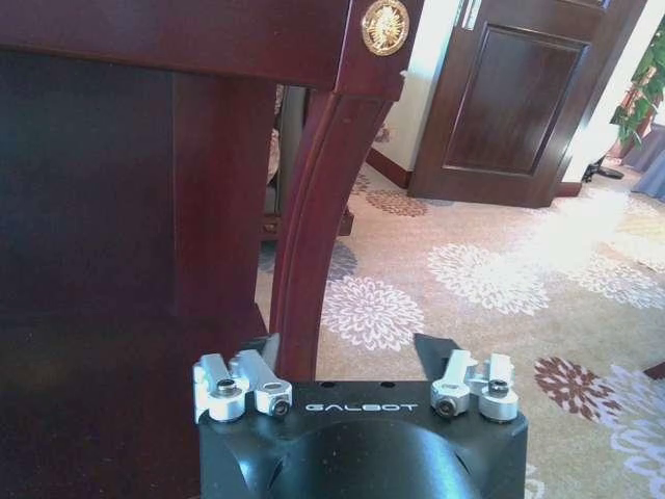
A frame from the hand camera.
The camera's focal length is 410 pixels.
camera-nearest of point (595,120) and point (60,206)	point (60,206)
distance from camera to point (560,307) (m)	1.37
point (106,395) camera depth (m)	0.73
